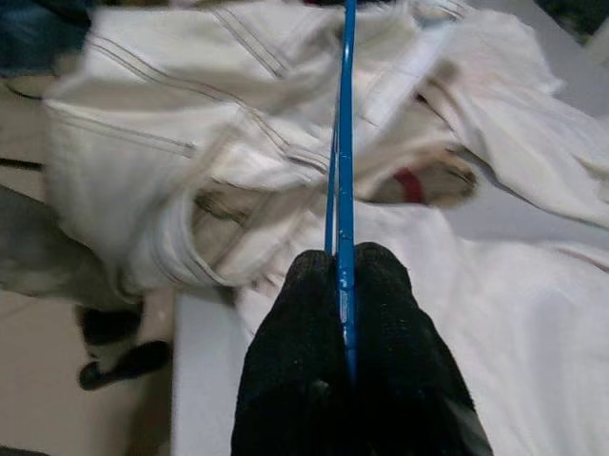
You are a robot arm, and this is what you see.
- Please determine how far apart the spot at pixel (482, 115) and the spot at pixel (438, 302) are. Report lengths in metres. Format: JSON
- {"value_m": 0.260}
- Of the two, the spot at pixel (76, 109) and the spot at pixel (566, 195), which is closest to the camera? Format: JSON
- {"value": "spot at pixel (76, 109)"}
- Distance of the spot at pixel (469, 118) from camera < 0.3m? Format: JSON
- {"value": false}
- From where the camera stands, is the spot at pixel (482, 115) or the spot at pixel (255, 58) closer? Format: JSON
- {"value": "spot at pixel (255, 58)"}
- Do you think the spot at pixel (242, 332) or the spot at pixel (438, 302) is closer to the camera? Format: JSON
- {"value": "spot at pixel (242, 332)"}
